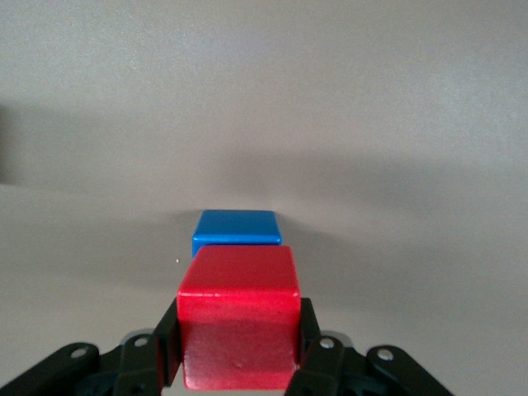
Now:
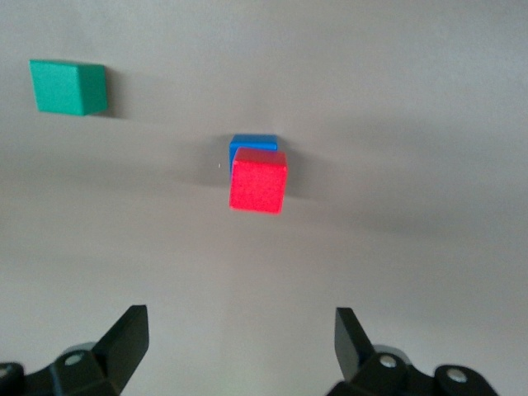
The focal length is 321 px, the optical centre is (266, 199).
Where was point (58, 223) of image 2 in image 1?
out of view
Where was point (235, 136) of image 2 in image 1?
[203, 218]
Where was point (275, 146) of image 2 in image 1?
[277, 237]
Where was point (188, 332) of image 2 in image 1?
out of view
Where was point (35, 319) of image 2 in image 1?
out of view
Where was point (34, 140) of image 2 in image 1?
out of view
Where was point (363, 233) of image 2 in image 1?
hidden
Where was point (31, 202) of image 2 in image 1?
out of view
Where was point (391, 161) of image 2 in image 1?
[452, 253]
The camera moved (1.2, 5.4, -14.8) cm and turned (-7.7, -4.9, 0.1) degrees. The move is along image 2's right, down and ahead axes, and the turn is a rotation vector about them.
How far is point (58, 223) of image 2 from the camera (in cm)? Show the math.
Same point in image 1: out of view, so can't triangulate
Estimated depth ≈ 43.2 cm
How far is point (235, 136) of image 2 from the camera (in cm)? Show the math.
Same point in image 1: (203, 218)
Lens distortion: small
Corrected for the turn = (203, 218) rotated by (7.7, 4.9, -0.1) degrees = (231, 175)
Disparity in y = 175 - 136 = 39 px
Pixels from centre = 175 - 199 = -24 px
Depth = (focal length × move down - pixels from centre × move ahead) / disparity = (321 × 5.4 - (-24) × (-14.8)) / 39 = (1733.4 - 355.2) / 39 = 1378.2 / 39 = 35.3 cm
